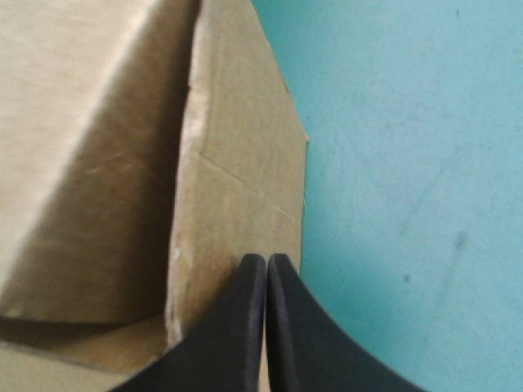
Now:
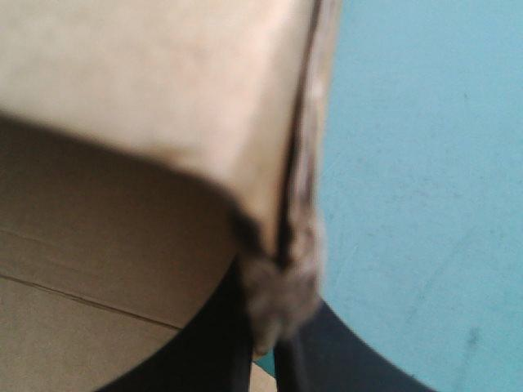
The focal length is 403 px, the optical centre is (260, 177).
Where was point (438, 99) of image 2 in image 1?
[429, 21]
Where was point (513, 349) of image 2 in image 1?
[498, 247]
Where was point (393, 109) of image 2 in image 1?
[384, 40]
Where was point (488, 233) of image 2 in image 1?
[477, 147]
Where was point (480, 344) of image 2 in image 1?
[467, 245]
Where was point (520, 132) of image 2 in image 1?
[513, 43]
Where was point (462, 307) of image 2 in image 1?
[450, 215]
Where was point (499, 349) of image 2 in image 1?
[485, 247]
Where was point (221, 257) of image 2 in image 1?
hidden
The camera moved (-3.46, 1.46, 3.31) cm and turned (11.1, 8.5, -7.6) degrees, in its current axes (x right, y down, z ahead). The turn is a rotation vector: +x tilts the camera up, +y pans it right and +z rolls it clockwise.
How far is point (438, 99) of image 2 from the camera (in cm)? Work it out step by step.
Match in image 1: (429, 21)
Lens distortion: small
Corrected for the turn = (429, 21) rotated by (-11.1, -8.5, 7.6) degrees = (368, 128)
Disparity in x = 368 - 438 = -70 px
Pixels from centre = 368 - 260 = 108 px
Depth = (focal length × move right - pixels from centre × move ahead) / disparity = (403 × (-3.46) - 108 × 3.31) / (-70) = (-1394.38 - 357.48) / (-70) = -1751.86 / (-70) = 25.0 cm
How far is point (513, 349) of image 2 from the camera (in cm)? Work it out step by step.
Match in image 1: (498, 247)
Lens distortion: small
Corrected for the turn = (498, 247) rotated by (-11.1, -8.5, 7.6) degrees = (419, 350)
Disparity in x = 419 - 513 = -94 px
Pixels from centre = 419 - 260 = 159 px
Depth = (focal length × move right - pixels from centre × move ahead) / disparity = (403 × (-3.46) - 159 × 3.31) / (-94) = (-1394.38 - 526.29) / (-94) = -1920.67 / (-94) = 20.4 cm
